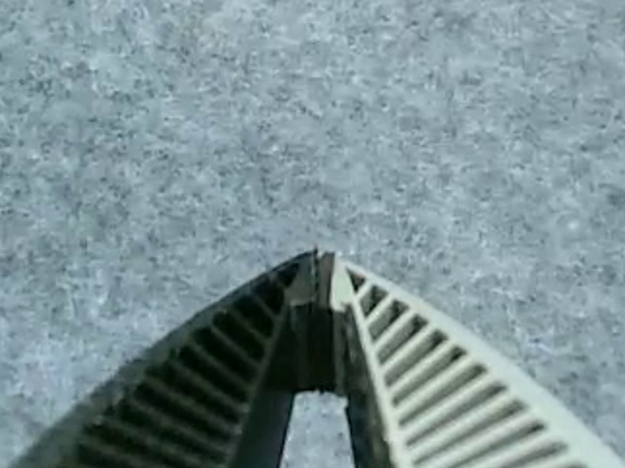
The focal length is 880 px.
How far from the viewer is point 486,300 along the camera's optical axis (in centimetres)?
14.9

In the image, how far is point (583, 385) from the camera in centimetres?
14.7

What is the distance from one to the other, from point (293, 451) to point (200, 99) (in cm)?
6.2

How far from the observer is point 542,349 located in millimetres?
148

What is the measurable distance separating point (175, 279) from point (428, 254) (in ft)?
0.142

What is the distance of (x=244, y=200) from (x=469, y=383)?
0.212 ft

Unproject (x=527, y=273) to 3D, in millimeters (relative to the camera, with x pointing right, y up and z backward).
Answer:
(36, -7, -149)

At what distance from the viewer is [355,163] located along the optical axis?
6.01 inches

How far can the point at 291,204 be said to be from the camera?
0.500ft

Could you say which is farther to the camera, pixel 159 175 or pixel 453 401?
pixel 159 175

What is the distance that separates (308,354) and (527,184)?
2.15 inches

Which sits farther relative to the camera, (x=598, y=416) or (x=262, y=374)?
(x=598, y=416)

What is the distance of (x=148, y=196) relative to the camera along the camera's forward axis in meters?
0.154

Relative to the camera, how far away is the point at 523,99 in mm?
152

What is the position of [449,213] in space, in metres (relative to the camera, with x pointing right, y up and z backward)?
(0.024, 0.003, -0.151)

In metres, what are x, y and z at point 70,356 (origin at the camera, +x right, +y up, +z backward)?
(-0.040, -0.020, -0.152)

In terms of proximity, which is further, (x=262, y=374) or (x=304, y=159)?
(x=304, y=159)

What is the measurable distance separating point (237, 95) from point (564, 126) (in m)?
0.058

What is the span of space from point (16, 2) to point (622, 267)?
4.58 inches

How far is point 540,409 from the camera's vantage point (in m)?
0.096

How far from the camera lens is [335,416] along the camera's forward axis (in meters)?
0.147
